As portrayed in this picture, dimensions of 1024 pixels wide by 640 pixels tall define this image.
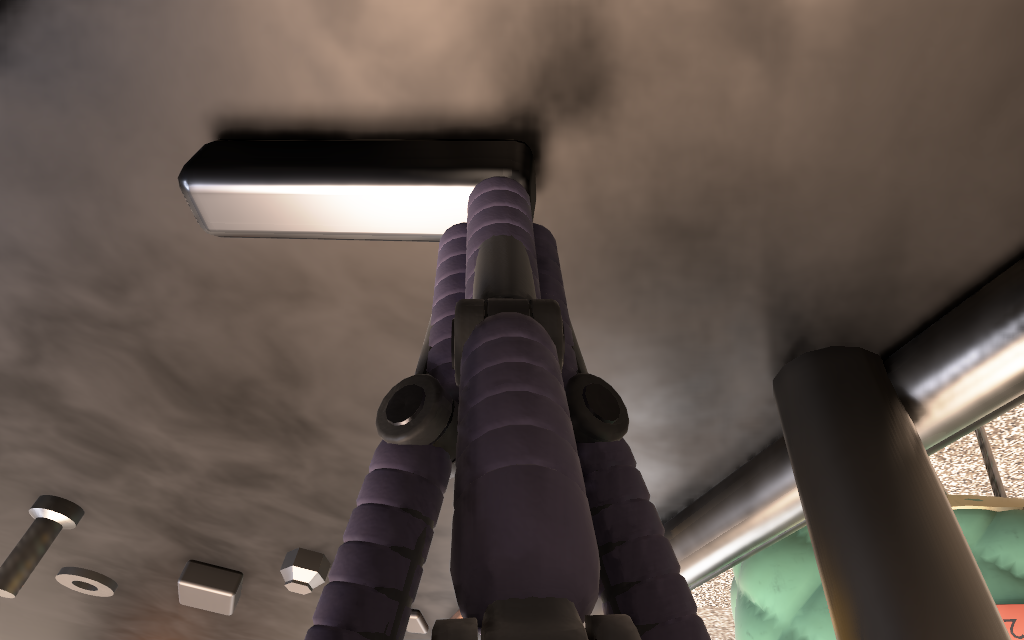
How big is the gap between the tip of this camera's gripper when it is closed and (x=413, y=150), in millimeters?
50

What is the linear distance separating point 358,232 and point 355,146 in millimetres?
24

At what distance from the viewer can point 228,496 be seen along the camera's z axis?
0.345 meters

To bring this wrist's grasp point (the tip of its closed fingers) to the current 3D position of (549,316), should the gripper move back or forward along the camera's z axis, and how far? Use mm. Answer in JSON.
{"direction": "back", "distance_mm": 44}

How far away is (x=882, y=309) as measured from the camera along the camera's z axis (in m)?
0.195

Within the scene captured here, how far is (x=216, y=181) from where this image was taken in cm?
16.0

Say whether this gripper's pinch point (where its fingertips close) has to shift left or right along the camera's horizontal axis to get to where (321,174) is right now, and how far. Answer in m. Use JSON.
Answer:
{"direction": "left", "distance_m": 0.048}

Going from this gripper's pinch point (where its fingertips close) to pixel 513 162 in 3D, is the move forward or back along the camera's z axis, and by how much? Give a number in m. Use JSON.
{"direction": "forward", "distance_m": 0.023}

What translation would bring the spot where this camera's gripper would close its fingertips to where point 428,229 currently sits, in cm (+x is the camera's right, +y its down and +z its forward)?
(-2.0, -1.1, 3.2)

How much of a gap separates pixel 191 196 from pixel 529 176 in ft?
0.310

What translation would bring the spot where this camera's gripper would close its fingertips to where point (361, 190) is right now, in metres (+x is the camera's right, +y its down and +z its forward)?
(-0.037, -0.020, 0.026)

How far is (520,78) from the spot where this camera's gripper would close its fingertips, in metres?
0.055

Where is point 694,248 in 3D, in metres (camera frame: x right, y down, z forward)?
(0.058, -0.023, 0.186)

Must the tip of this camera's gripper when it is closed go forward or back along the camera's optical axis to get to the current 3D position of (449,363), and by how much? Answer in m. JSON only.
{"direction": "back", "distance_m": 0.025}

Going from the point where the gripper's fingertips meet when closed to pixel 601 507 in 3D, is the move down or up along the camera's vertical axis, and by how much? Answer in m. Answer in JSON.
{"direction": "down", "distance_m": 0.044}

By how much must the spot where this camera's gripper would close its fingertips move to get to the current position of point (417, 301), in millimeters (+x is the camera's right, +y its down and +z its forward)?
(-32, 7, 86)

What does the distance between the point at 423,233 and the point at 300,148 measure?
4.2cm

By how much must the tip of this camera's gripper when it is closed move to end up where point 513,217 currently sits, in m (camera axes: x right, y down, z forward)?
(0.003, -0.006, -0.015)

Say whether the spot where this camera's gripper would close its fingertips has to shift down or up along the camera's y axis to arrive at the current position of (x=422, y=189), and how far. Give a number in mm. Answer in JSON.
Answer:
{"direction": "up", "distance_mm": 20}

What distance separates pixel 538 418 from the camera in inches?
2.50
